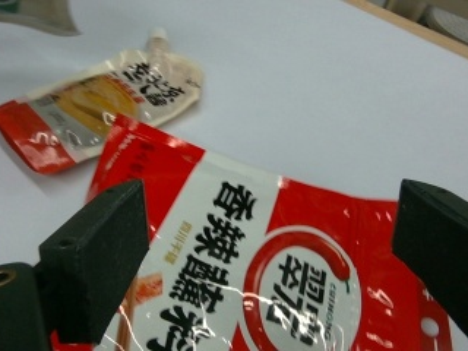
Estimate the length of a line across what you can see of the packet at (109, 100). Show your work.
Real span: about 15.9 cm
Endpoints: (14, 147), (192, 61)
Span in pixels = sqrt((192 - 14)^2 + (147 - 61)^2) = 198 px
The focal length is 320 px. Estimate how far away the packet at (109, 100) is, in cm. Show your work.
Depth = focal length * real span / span in pixels = 320 * 15.9 / 198 = 25.7 cm
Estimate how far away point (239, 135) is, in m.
0.251
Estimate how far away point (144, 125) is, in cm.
22.5
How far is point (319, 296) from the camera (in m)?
0.170
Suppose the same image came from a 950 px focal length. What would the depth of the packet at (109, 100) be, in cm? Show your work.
Depth = focal length * real span / span in pixels = 950 * 15.9 / 198 = 76.3 cm
